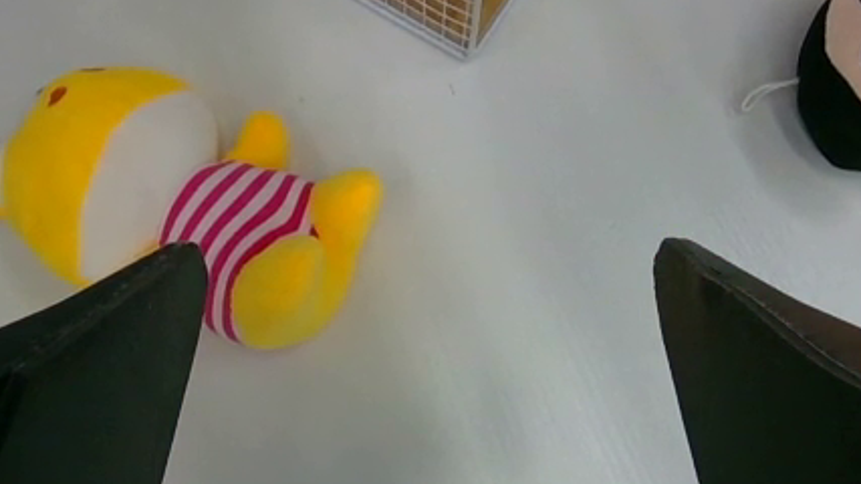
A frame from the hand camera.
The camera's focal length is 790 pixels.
(1) From this vantage point, how far off is the yellow toy near x=150, y=190?
[A] 35.9 centimeters
[B] 52.6 centimeters
Solution: A
(2) Figure out whether the yellow toy near x=150, y=190 lies left or right of the hand.
[A] left
[B] right
Solution: A
